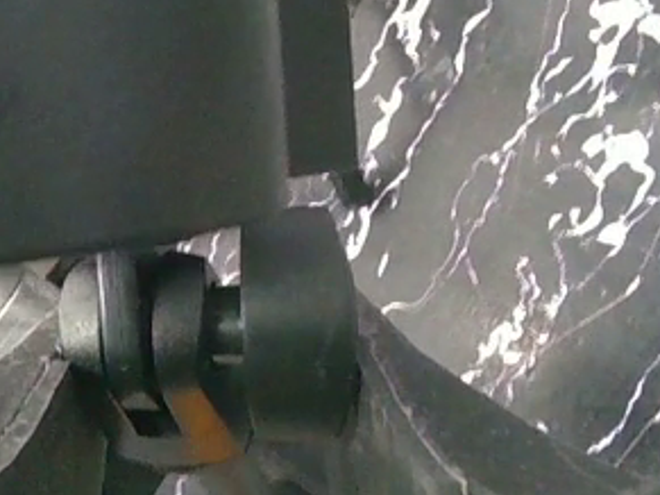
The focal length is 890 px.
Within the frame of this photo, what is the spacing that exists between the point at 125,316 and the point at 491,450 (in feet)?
0.17

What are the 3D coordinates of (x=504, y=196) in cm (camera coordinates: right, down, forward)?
(6.8, -2.1, 35.9)

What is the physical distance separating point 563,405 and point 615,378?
0.87 inches

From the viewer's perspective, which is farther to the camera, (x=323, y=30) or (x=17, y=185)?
(x=323, y=30)

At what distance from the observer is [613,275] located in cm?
32.2

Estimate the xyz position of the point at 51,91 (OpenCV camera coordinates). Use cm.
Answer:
(-2.4, -1.3, 7.4)

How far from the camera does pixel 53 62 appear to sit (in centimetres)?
7.4

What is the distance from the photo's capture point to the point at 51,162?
7.5 centimetres

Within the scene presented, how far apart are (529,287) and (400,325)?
0.07m

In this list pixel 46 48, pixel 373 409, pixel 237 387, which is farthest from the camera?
pixel 237 387

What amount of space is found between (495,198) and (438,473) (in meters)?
0.30

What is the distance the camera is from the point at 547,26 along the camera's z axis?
355 millimetres

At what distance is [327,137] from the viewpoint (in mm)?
140

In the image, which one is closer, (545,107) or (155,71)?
(155,71)

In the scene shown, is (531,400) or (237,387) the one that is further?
(531,400)

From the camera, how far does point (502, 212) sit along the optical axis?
35.9 centimetres

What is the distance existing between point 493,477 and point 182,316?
0.05 metres

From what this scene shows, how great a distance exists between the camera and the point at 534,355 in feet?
1.12

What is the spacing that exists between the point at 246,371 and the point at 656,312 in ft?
0.74

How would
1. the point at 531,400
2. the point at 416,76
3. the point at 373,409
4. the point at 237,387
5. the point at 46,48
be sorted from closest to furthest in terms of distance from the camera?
1. the point at 46,48
2. the point at 373,409
3. the point at 237,387
4. the point at 531,400
5. the point at 416,76

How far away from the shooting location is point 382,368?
105 millimetres

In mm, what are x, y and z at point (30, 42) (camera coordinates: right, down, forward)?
(-26, -18, 73)

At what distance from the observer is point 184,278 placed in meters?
0.12
